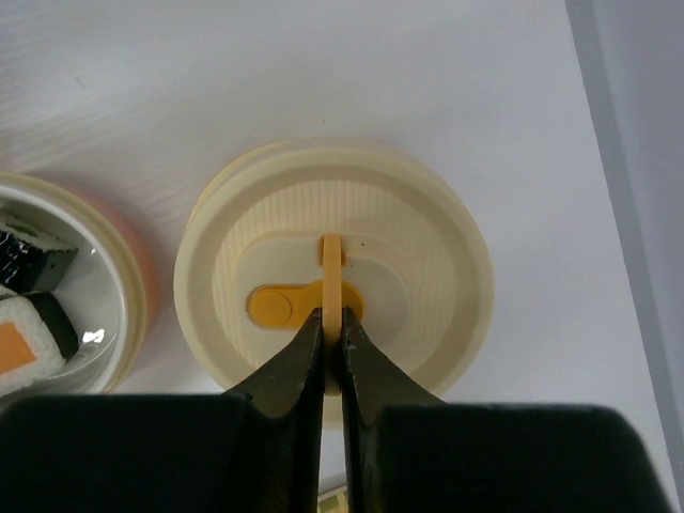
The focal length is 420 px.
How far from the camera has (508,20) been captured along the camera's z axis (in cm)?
25.5

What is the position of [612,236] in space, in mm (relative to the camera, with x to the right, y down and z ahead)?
(194, -17, 297)

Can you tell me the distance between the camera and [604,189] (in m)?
0.290

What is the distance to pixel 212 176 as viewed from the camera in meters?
0.226

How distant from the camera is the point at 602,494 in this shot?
30 mm

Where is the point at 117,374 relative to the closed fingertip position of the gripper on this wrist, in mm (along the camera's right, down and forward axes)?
(-94, 29, 31)

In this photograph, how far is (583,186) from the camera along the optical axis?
0.285 meters

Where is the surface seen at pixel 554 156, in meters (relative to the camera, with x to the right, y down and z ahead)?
(0.141, -0.069, 0.277)

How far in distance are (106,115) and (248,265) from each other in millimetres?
129

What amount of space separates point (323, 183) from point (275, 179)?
1.5 centimetres

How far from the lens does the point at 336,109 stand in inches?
9.33

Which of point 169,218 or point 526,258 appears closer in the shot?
point 169,218

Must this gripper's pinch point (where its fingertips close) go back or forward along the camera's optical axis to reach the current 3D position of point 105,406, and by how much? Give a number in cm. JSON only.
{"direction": "back", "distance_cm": 11.5}

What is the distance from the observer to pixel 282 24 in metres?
0.224

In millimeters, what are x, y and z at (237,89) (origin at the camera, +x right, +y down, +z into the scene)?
(-56, -91, 223)

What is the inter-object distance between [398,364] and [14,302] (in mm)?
165

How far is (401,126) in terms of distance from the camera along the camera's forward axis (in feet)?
0.813

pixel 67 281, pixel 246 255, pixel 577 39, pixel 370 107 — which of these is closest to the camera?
pixel 246 255

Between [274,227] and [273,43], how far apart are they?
133 millimetres

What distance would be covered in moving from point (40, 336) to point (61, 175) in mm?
80

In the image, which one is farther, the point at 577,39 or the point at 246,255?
the point at 577,39

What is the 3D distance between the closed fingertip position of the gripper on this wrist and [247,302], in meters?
0.032

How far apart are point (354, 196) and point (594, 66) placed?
23.9 centimetres

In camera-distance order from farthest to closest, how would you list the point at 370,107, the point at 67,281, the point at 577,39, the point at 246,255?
the point at 577,39
the point at 370,107
the point at 67,281
the point at 246,255

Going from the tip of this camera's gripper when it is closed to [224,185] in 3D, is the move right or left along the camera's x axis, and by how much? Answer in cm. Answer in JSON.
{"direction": "left", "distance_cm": 3.4}

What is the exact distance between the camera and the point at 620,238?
299mm
